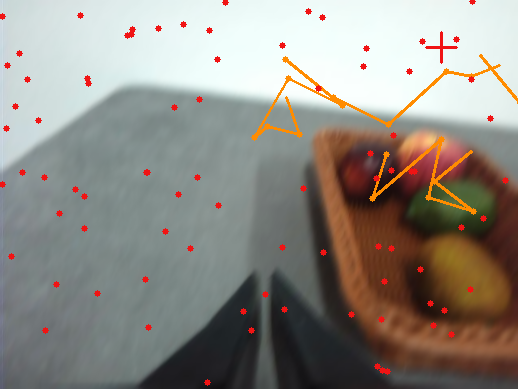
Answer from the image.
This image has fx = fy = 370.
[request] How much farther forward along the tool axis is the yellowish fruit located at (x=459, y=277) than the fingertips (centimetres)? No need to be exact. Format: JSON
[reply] {"answer_cm": 10}
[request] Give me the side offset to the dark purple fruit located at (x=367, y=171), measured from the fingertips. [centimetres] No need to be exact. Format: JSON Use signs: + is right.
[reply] {"right_cm": 10}
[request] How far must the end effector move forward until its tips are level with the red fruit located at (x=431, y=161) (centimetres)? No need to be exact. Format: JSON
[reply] {"answer_cm": 25}
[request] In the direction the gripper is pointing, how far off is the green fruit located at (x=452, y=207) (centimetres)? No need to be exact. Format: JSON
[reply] {"answer_cm": 20}
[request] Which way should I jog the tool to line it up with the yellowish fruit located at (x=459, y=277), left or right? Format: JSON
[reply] {"answer": "right"}
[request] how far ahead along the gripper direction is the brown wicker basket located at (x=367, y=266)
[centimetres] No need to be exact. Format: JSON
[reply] {"answer_cm": 16}
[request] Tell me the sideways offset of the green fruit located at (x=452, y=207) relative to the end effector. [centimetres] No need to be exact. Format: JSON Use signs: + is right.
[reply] {"right_cm": 16}
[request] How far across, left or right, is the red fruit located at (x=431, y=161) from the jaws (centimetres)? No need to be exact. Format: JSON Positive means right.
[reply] {"right_cm": 16}
